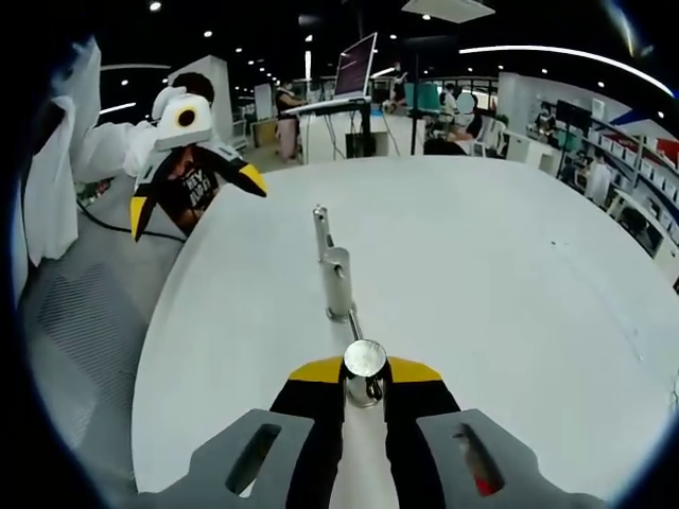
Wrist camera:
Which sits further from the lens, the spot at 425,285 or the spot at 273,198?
the spot at 273,198
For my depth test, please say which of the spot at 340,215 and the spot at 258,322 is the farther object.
the spot at 340,215
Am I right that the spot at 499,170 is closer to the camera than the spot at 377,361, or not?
no
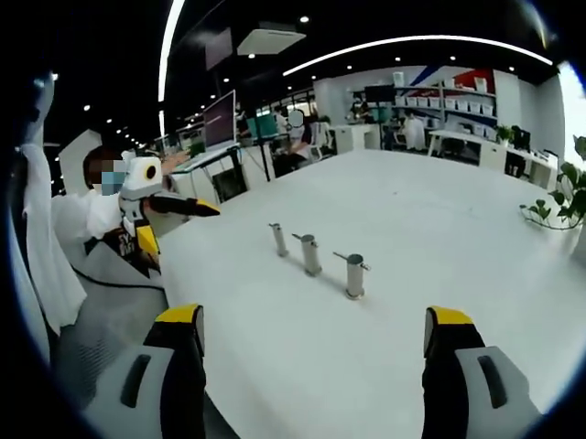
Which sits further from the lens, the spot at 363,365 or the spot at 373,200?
the spot at 373,200
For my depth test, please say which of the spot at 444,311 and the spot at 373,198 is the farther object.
the spot at 373,198
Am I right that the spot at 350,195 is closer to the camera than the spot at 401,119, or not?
yes
